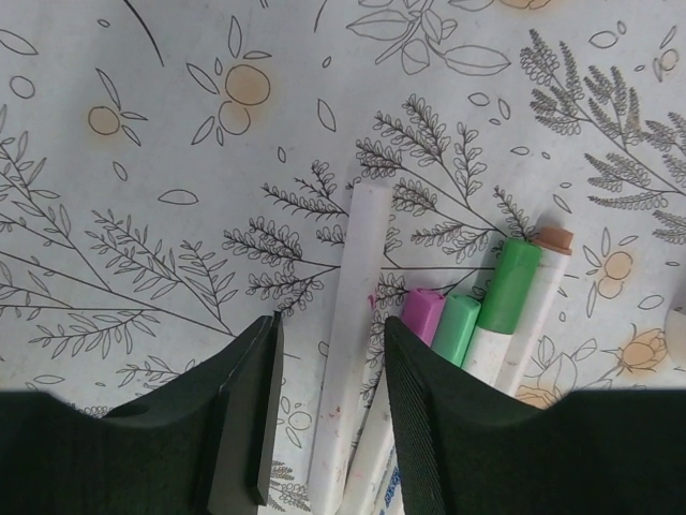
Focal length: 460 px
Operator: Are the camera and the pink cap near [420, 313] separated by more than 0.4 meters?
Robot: no
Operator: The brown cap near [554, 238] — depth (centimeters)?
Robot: around 14.7 centimeters
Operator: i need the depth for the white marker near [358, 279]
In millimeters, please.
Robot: around 144 millimeters
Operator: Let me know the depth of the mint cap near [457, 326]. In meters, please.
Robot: around 0.150 meters
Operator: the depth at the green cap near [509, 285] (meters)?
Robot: around 0.147 meters
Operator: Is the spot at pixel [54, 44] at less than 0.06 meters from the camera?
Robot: no
